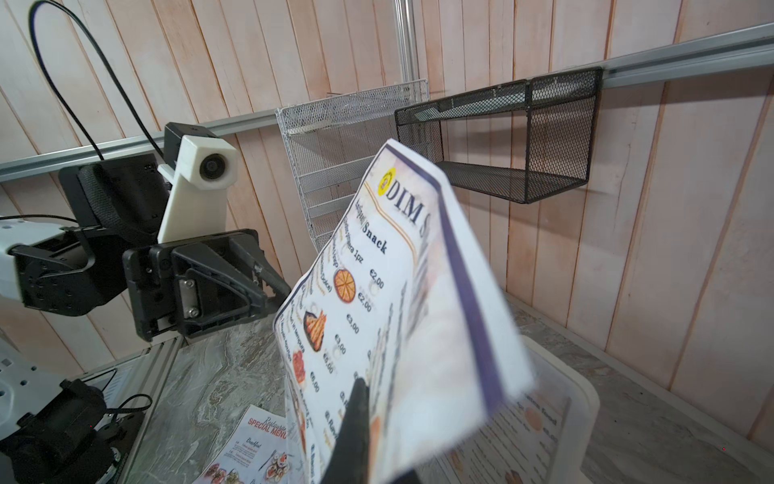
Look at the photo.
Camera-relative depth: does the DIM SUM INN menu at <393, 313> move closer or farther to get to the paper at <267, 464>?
closer
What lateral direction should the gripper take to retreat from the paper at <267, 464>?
right
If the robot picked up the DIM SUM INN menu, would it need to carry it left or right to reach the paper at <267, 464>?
left
